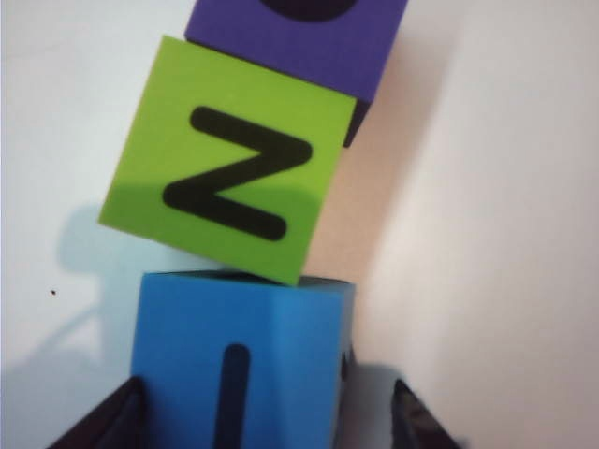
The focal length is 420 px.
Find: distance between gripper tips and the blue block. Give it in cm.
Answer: about 1.0 cm
